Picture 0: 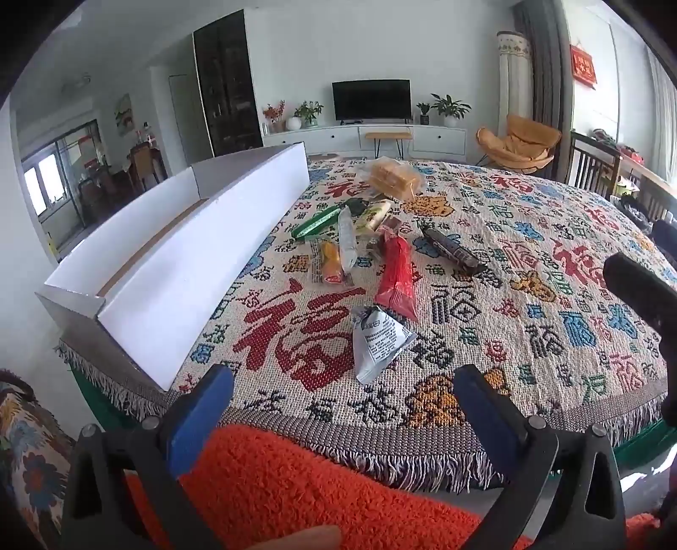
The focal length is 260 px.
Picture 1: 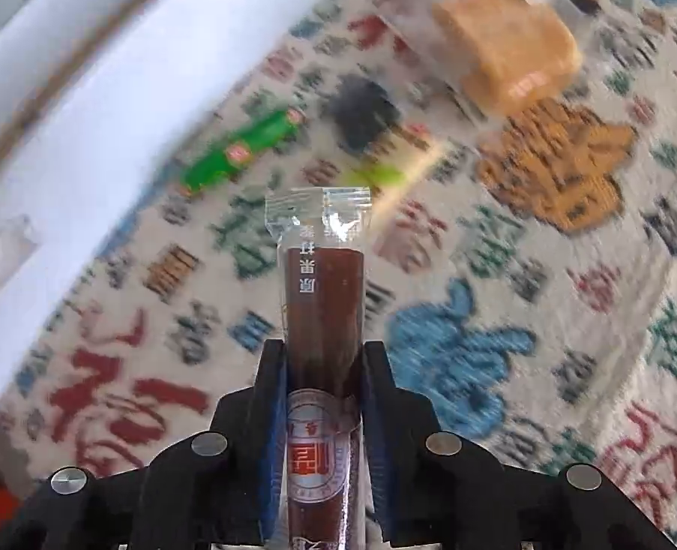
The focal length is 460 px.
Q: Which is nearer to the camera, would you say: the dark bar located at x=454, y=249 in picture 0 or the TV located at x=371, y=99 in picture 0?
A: the dark bar
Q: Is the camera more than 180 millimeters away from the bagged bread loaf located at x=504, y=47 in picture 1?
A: yes
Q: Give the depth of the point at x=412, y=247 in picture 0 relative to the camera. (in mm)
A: approx. 329 millimeters
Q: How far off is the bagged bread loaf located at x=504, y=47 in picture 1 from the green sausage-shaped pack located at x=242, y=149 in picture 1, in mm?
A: approx. 176 millimeters
